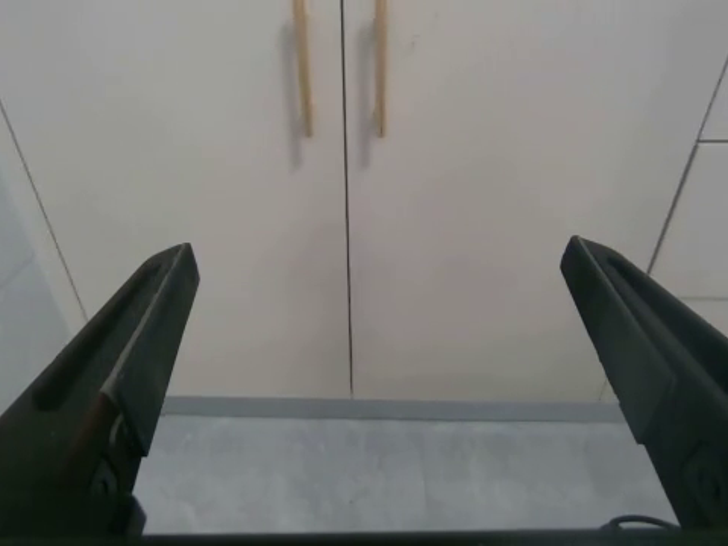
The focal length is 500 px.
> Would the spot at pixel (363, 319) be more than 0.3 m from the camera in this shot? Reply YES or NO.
YES
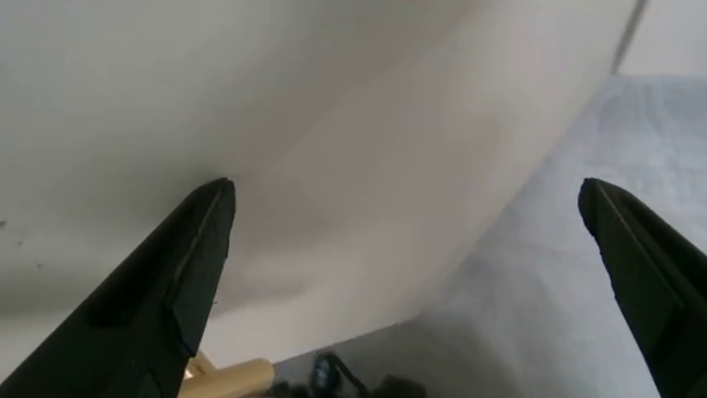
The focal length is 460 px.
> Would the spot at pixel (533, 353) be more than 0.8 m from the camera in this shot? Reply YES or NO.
NO
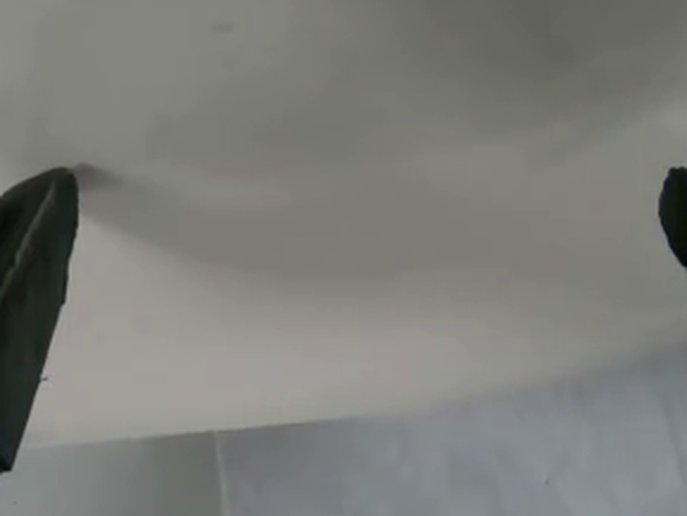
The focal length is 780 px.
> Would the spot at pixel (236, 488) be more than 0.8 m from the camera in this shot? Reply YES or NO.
YES
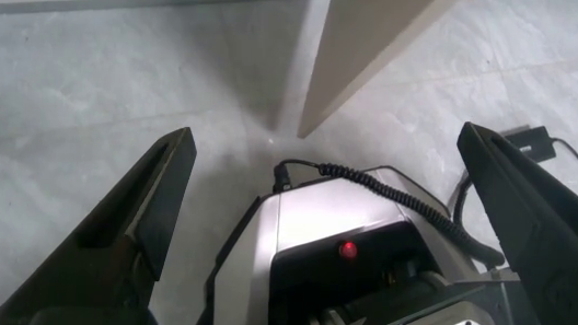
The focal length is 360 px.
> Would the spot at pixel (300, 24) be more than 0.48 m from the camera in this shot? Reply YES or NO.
YES
